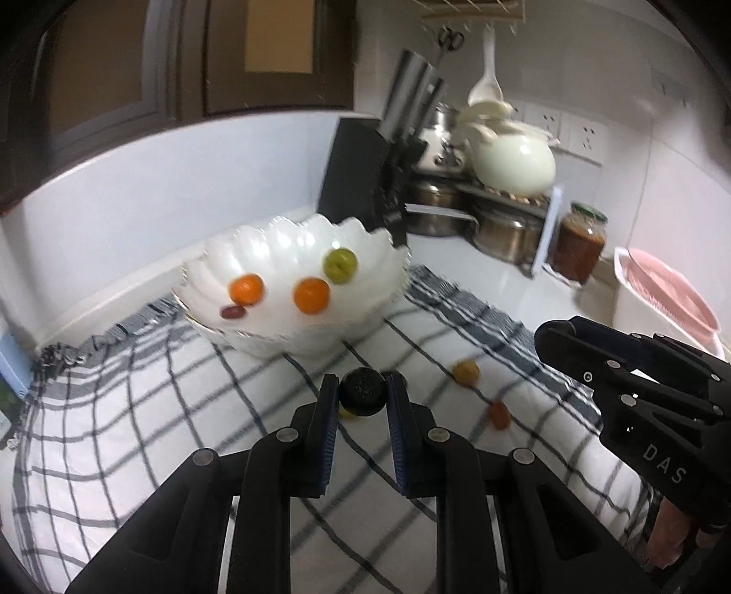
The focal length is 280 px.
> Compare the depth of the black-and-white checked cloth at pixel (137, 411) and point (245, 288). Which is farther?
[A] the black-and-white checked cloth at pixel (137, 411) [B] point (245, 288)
B
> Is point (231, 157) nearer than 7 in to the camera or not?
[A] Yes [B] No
B
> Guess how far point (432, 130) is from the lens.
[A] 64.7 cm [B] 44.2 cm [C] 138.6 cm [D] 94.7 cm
B
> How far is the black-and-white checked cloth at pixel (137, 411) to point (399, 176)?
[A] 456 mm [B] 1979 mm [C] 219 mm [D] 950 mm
A
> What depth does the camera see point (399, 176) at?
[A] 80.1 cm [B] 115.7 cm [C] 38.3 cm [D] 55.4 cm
C
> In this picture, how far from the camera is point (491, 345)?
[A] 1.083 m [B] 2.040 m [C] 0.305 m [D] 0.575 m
C
